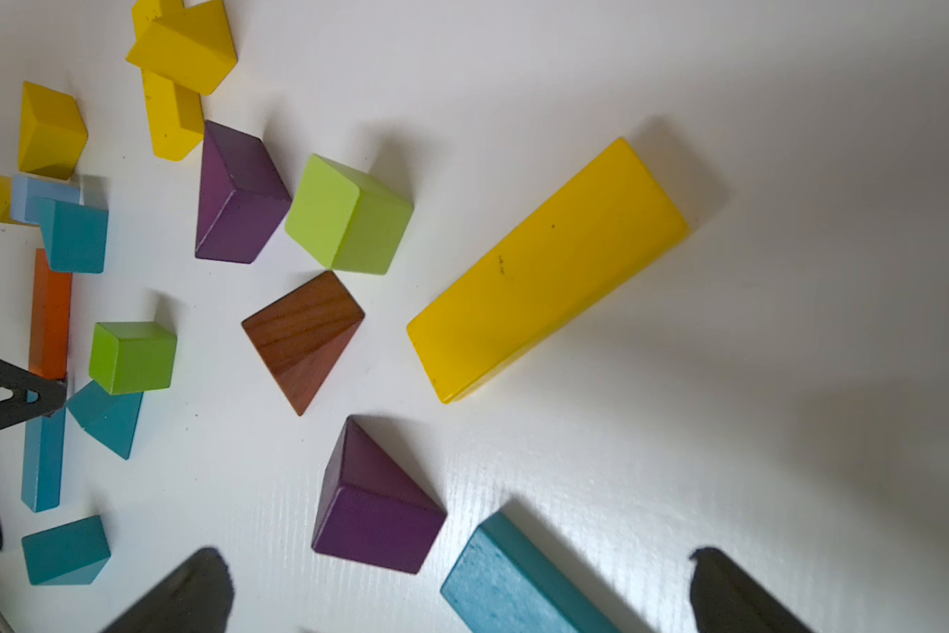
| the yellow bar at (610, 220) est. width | 1.2 inches |
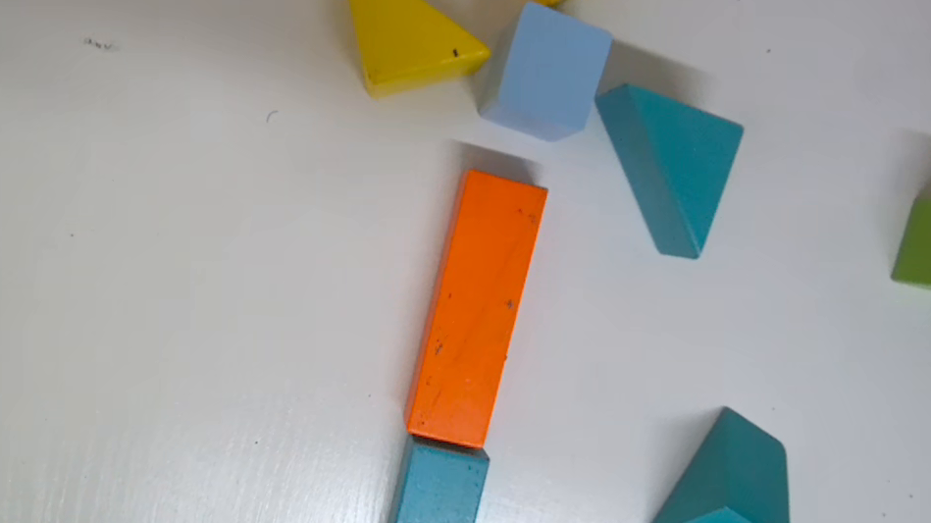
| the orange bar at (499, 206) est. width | 1.1 inches |
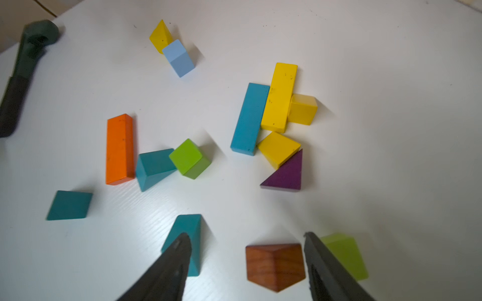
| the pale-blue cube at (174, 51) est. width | 1.2 inches |
